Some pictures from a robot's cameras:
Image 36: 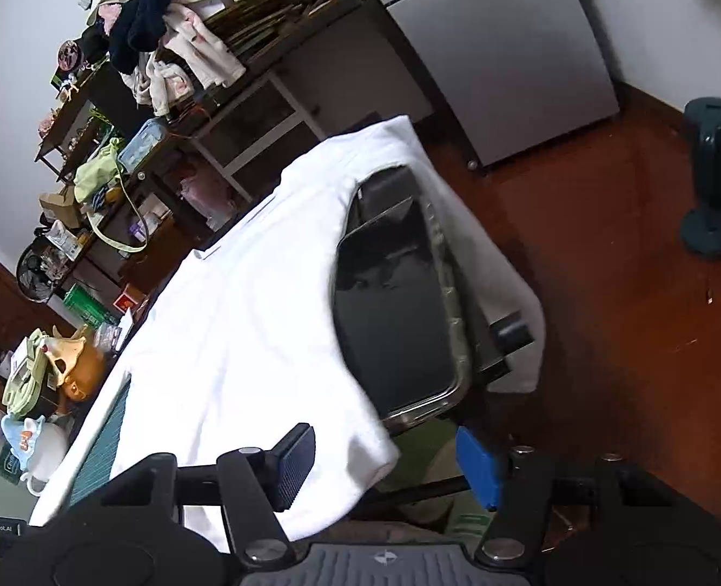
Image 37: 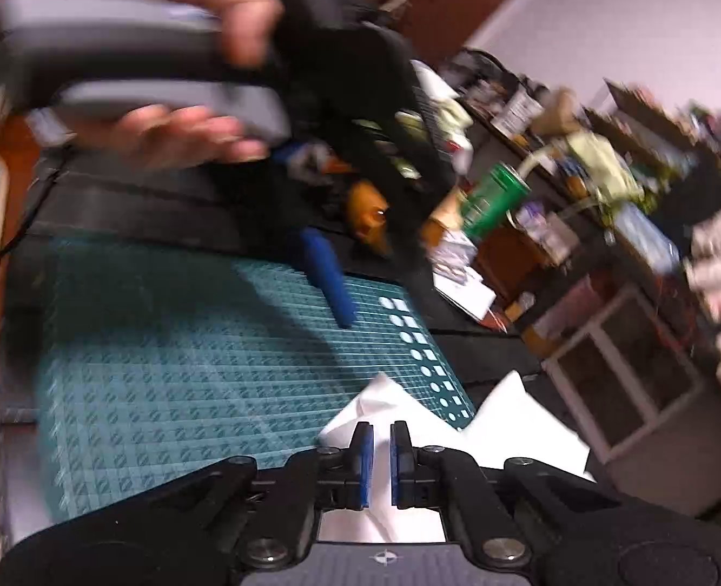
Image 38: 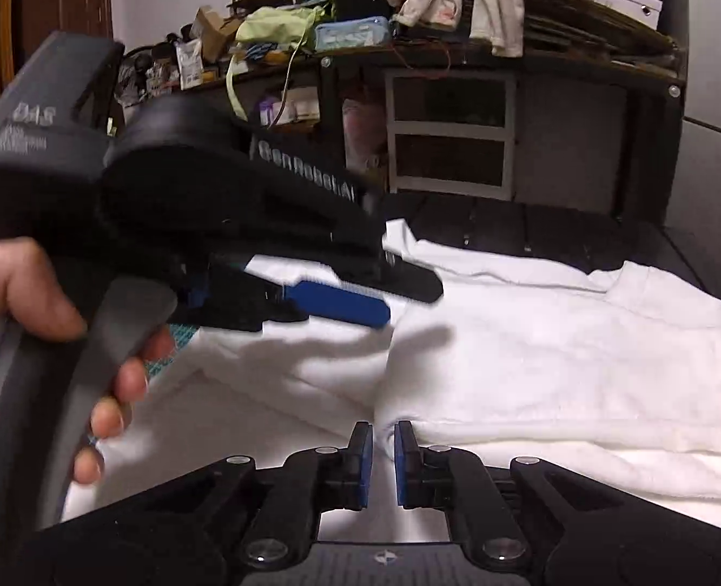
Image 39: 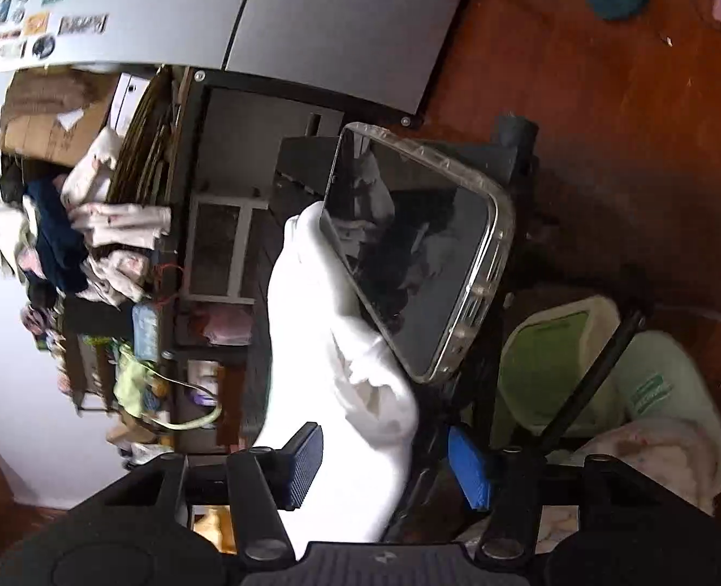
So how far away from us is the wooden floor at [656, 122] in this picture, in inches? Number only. 20.0
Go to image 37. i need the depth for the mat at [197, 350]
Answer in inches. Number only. 7.6
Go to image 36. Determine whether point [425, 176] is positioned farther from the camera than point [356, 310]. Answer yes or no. Yes.
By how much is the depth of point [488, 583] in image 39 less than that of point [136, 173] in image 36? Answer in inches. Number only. 44.5
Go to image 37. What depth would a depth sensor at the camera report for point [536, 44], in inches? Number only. 71.8
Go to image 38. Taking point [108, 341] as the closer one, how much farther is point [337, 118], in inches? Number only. 38.3
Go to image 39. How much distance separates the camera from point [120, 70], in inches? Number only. 35.4
